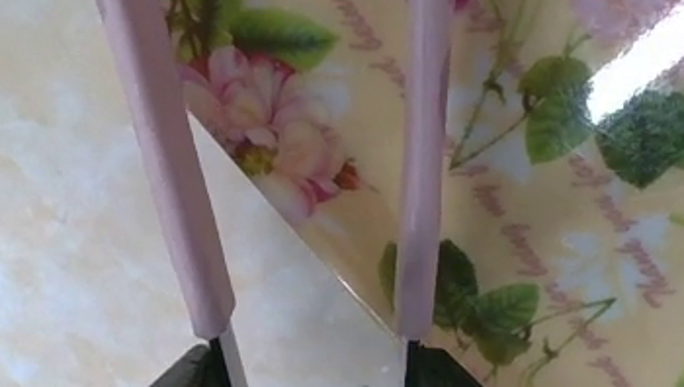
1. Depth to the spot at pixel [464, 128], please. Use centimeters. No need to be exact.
15 centimeters
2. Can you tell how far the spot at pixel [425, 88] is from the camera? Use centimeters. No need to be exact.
14 centimeters
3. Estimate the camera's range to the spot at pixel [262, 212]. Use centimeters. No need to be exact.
16 centimeters
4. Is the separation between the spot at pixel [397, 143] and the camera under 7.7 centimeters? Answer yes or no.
No
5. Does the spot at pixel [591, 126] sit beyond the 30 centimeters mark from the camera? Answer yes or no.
No
